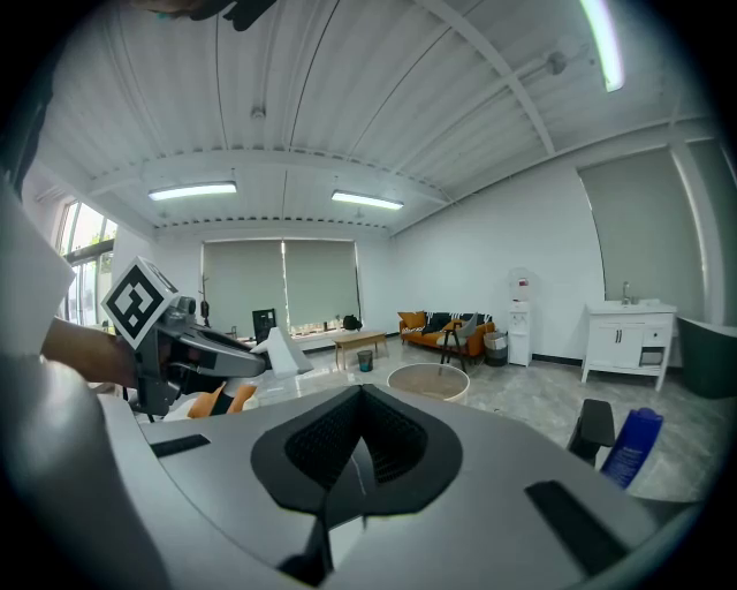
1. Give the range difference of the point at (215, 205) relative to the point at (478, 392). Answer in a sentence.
The point at (215, 205) sits 63 cm further back.
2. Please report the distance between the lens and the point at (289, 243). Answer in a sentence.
Its depth is about 343 cm.
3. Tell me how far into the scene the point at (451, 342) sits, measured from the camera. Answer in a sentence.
I'd estimate 199 cm.
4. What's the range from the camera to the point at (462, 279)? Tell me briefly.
About 279 cm.
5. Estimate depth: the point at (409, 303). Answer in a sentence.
The camera is 401 cm from the point at (409, 303).
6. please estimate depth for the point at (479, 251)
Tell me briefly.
246 cm.
